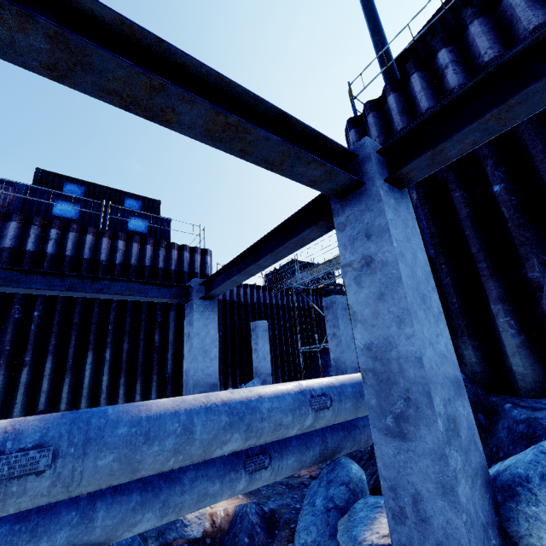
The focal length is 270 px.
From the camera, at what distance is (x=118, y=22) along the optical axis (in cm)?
165

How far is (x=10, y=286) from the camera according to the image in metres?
4.85

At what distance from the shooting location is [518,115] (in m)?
2.12

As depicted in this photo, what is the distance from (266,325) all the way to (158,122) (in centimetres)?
1214

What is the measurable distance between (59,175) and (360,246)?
17.6 meters

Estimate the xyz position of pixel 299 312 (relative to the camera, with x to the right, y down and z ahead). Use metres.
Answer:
(1.98, 2.92, 20.08)

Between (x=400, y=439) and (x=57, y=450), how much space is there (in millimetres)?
2778

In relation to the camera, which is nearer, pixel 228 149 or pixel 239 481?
pixel 228 149

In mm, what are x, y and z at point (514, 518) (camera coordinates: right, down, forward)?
(1783, 1814, 2020)

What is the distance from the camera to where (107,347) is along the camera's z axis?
908 cm

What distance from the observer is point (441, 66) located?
483cm

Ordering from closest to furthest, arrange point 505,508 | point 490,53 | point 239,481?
point 505,508
point 239,481
point 490,53

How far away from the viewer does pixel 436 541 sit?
1.91 m

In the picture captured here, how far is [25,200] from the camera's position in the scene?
1115cm

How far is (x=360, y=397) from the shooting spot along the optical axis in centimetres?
440

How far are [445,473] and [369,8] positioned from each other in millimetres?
10227

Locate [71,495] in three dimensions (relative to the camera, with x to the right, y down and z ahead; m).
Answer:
(-1.70, 1.87, 2.30)

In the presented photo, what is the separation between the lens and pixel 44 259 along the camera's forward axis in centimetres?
885

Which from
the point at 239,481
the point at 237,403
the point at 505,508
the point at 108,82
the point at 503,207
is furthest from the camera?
the point at 503,207

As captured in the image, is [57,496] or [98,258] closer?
[57,496]

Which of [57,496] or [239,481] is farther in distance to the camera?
[239,481]

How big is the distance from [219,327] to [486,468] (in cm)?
1470

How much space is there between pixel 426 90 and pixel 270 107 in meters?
4.41
